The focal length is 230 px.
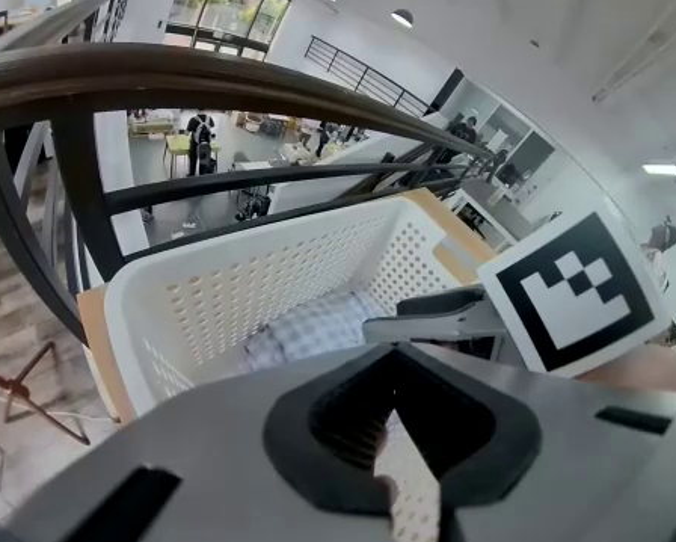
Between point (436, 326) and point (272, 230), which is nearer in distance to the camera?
point (436, 326)

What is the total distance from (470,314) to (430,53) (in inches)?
261.11

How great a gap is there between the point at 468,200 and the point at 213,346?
1712 mm

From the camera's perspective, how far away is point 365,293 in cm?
40.8

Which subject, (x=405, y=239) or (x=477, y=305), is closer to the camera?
(x=477, y=305)

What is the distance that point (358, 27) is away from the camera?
3.747m

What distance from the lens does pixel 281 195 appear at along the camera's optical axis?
2.927m

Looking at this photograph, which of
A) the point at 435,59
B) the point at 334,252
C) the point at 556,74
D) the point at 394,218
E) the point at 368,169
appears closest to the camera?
the point at 334,252

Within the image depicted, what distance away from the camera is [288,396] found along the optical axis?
0.240 ft

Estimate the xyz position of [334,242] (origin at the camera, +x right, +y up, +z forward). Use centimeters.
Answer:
(-0.5, 3.2, 25.9)

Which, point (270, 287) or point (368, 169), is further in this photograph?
point (368, 169)

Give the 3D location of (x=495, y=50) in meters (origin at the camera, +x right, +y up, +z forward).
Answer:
(2.910, 4.367, 2.493)

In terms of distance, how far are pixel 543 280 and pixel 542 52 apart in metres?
5.321

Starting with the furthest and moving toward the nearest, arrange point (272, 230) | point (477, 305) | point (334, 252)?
point (334, 252) → point (272, 230) → point (477, 305)

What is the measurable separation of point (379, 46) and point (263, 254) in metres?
6.679

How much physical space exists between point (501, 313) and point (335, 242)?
0.200 metres

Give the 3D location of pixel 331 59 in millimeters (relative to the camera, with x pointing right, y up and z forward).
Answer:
(-486, 5442, 4530)

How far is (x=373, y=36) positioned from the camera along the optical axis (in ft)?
12.509

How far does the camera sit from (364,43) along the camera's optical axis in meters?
3.984

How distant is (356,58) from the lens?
169.58 inches

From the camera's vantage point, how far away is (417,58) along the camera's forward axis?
3.851 metres

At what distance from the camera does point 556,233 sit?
0.063m

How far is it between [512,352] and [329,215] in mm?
181
